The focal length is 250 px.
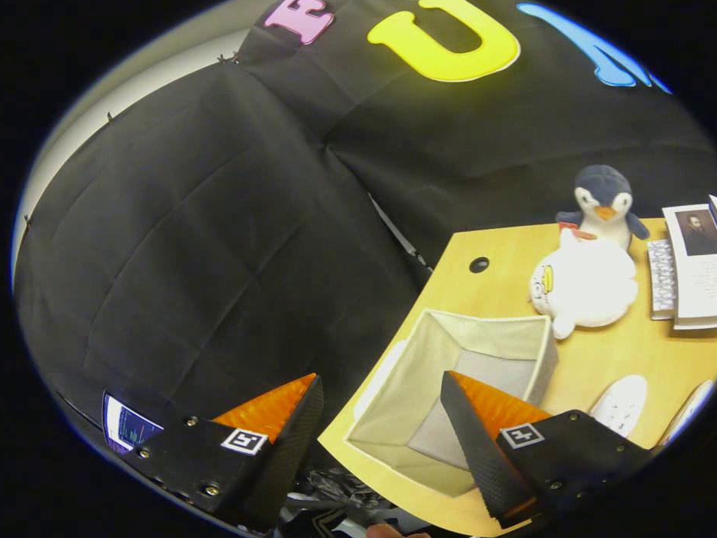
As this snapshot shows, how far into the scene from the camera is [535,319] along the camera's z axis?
0.23 m

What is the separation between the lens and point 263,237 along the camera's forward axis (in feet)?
2.72

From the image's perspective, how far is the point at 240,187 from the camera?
76.7 cm

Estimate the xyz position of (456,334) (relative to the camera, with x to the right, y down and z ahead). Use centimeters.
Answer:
(16.4, 12.6, 38.7)

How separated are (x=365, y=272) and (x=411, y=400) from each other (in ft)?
2.46

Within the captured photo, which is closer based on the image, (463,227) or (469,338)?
(469,338)

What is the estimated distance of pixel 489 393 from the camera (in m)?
0.10

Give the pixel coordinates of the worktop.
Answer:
(619, 360)

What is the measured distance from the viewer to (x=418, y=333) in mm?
356

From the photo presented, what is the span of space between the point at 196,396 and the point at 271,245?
718mm

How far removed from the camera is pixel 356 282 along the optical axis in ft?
3.38

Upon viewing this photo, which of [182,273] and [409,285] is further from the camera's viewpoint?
[409,285]

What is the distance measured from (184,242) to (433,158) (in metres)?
0.84

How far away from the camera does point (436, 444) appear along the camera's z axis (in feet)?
1.05

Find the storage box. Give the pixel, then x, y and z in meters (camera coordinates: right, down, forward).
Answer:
[428, 379], at (0.110, 0.203, 0.358)

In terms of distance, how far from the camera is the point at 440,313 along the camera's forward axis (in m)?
0.35

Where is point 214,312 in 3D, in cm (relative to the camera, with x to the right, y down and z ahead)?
(-48.7, 16.0, 74.1)

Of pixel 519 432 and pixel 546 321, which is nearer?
pixel 519 432

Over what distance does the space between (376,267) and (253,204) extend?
22.74 inches
